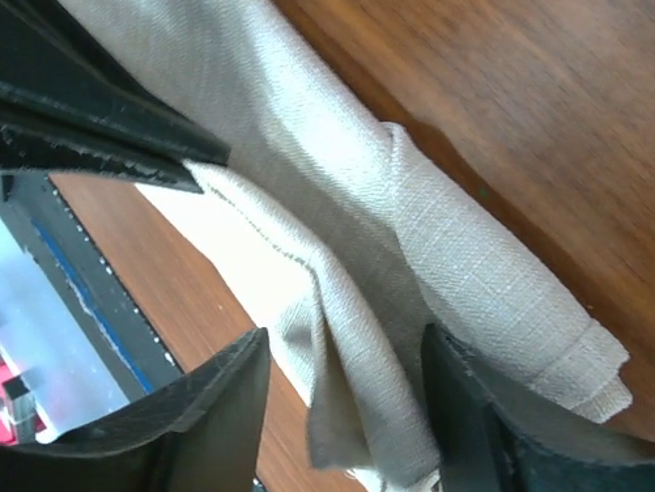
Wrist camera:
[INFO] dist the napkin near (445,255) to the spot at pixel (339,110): 47 mm
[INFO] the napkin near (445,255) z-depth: 120 mm
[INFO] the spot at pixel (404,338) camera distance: 143 mm
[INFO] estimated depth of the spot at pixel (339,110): 135 mm
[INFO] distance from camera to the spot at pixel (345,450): 136 mm
